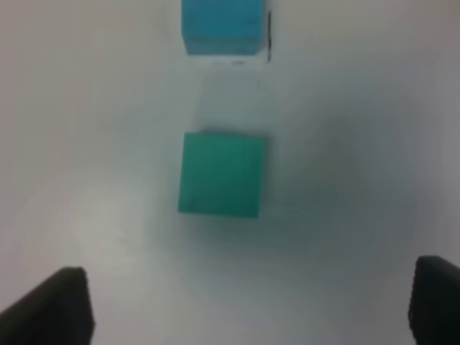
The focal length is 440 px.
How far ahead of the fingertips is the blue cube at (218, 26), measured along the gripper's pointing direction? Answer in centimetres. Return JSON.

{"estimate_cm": 13.7}

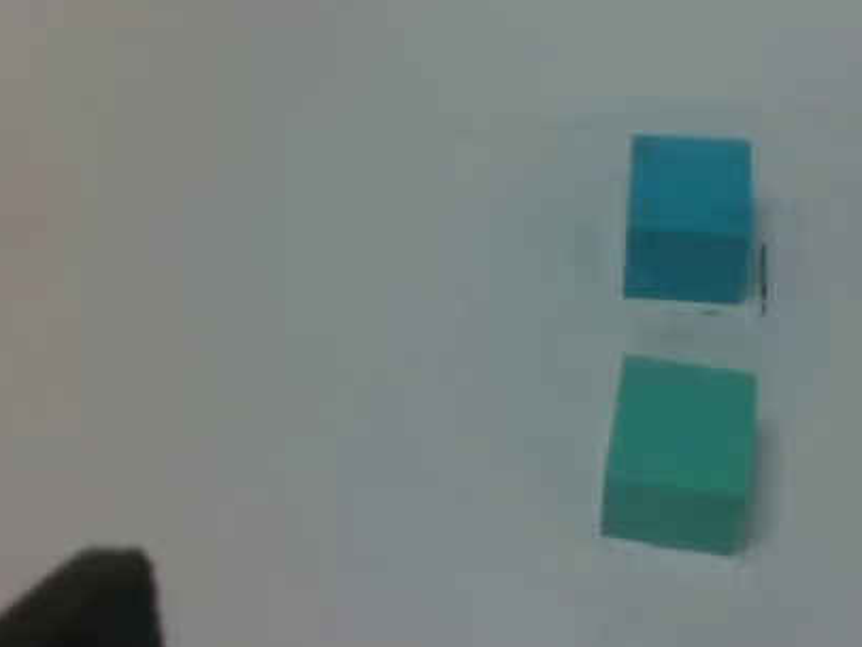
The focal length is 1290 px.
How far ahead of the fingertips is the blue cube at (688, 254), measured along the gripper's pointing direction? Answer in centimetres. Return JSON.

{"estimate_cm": 29.1}

